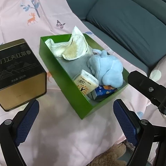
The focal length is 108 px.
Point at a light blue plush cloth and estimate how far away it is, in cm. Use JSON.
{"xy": [107, 68], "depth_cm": 26.0}
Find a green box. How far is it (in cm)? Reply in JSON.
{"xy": [60, 72], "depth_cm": 26.2}
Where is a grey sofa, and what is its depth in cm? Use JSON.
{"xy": [138, 18], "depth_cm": 57.2}
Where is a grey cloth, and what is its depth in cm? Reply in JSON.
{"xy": [76, 65], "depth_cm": 34.3}
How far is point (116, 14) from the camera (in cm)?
63.3
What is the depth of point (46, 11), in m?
0.51
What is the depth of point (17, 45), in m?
0.24
